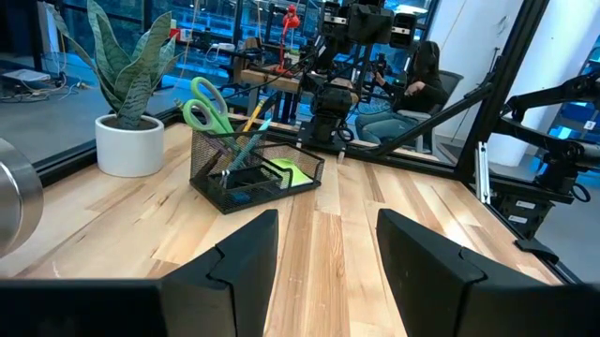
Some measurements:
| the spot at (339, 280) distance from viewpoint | 35.0 cm. |
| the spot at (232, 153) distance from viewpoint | 47.5 cm. |
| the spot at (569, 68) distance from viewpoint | 322.6 cm. |
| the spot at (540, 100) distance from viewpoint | 85.5 cm. |
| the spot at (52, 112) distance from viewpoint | 301.9 cm. |
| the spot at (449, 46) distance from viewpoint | 385.0 cm. |
